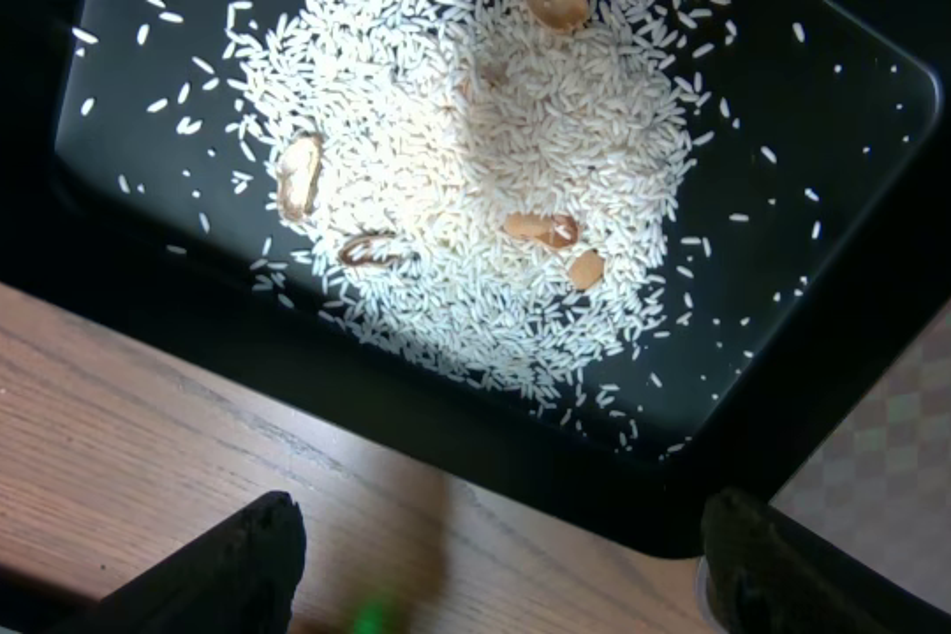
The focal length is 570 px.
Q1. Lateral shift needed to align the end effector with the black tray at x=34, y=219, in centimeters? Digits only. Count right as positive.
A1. -14.7

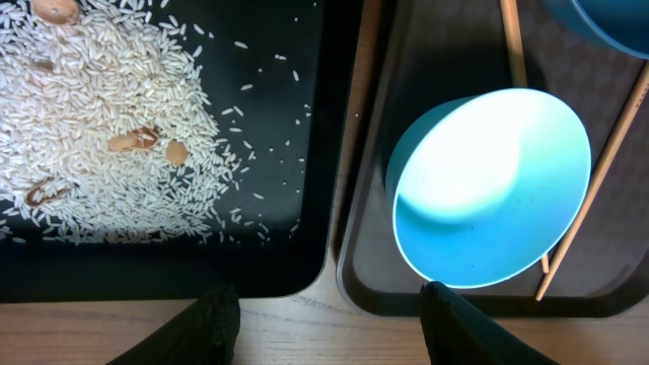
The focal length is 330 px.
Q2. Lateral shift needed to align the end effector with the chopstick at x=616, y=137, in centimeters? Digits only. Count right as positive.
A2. 21.0

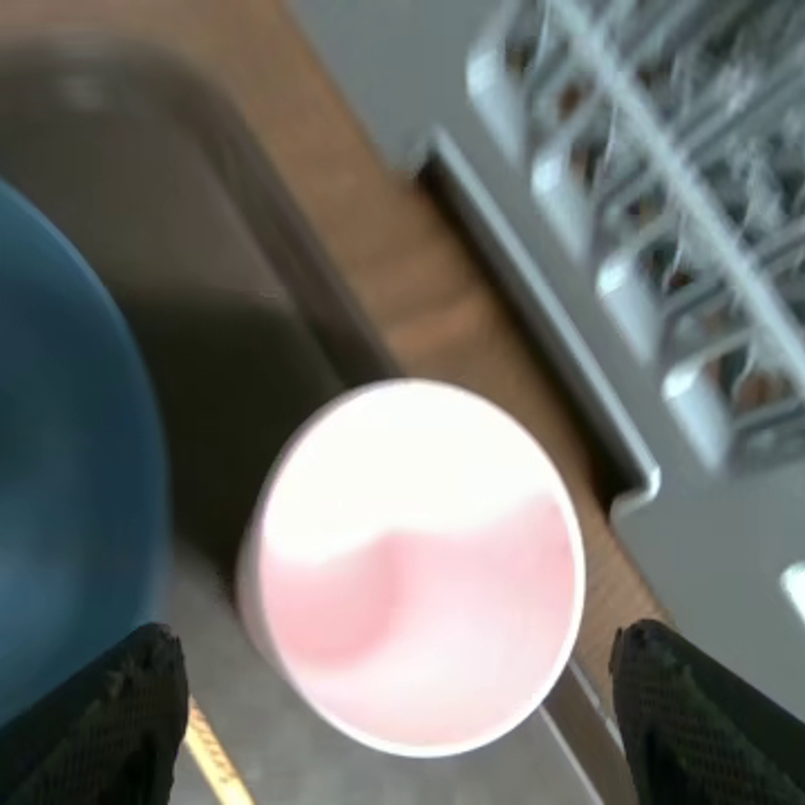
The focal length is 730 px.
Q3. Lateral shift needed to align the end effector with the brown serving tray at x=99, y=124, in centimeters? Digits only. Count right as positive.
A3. -10.2

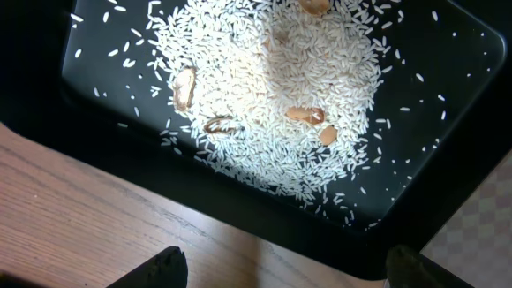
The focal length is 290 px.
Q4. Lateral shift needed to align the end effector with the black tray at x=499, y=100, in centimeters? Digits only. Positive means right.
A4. 13.5

